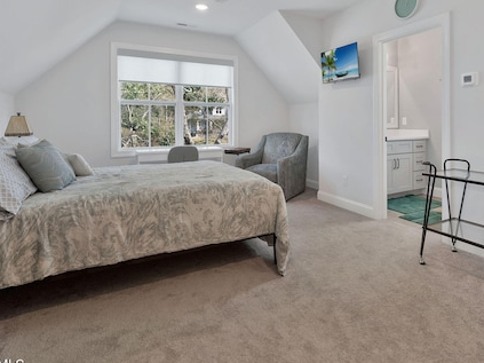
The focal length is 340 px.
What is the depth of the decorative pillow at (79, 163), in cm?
295.1
